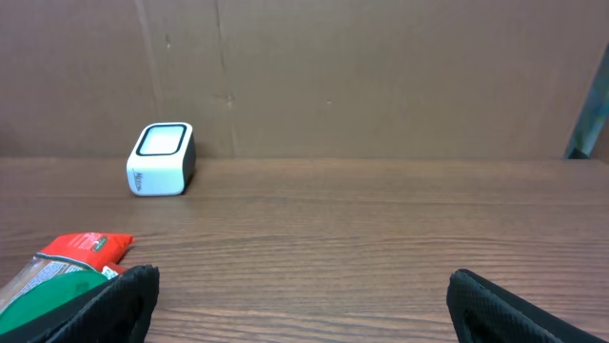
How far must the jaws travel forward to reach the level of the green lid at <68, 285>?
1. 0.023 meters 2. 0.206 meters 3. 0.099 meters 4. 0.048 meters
3
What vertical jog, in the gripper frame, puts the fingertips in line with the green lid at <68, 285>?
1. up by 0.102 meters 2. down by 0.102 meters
2
